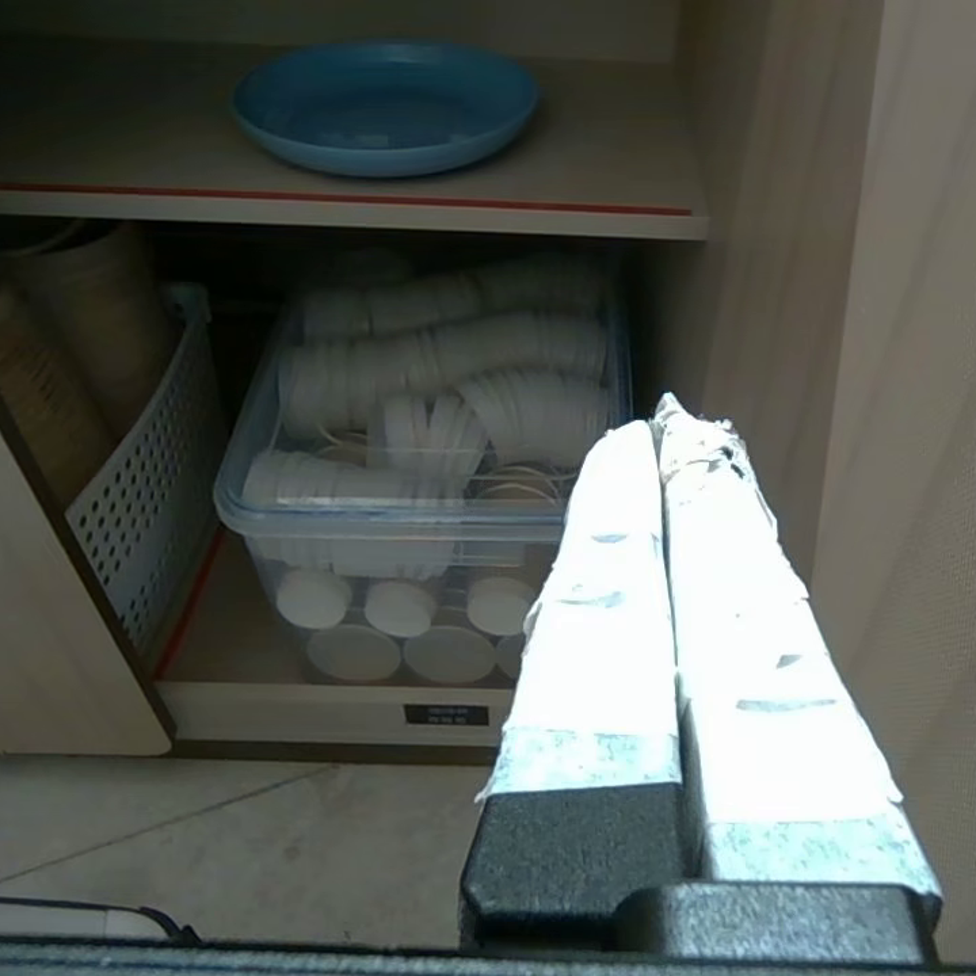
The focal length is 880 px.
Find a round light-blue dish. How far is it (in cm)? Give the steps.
Position in the image: (381, 110)
Opposite edges: (233, 109), (534, 109)
Apparent size = 534 - 233 = 301 px
Real size ≈ 19.4 cm
Distance = focal length * real size / apparent size = 880 * 19.4 / 301 = 56.7 cm
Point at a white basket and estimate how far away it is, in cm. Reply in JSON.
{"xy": [140, 517], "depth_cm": 72.7}
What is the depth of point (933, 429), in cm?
24.0
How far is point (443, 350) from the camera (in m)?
0.759
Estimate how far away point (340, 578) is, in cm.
67.1
